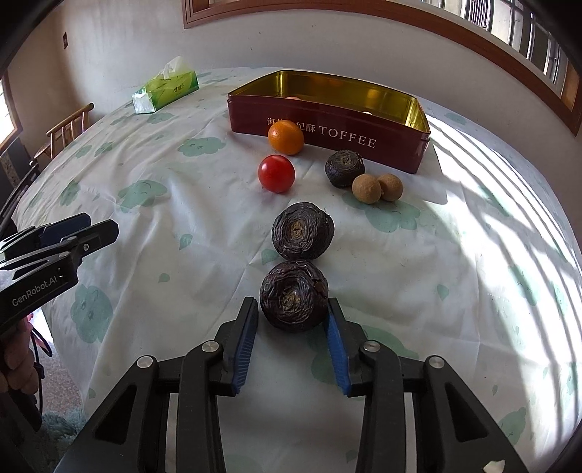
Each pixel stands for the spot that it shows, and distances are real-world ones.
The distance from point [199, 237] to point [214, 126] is 0.194m.
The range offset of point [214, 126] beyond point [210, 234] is 0.106m.
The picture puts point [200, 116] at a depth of 0.289m.
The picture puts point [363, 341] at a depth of 0.080m.
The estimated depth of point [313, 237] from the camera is 0.126m.
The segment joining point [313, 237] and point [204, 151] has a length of 0.181m.
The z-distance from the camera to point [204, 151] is 0.225m.
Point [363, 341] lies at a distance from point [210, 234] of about 0.125m.
